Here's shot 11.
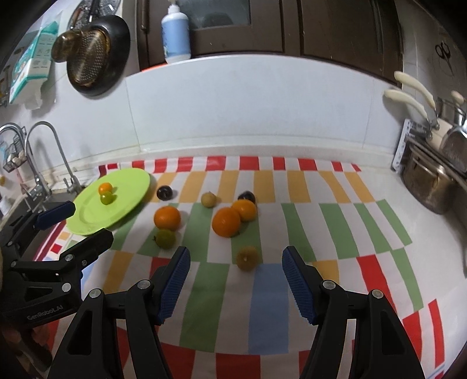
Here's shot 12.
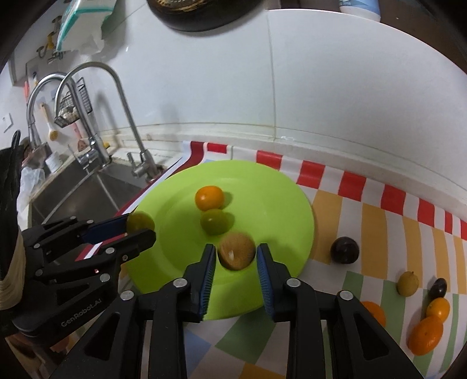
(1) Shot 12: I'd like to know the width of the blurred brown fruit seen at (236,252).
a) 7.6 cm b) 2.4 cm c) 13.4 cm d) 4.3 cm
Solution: b
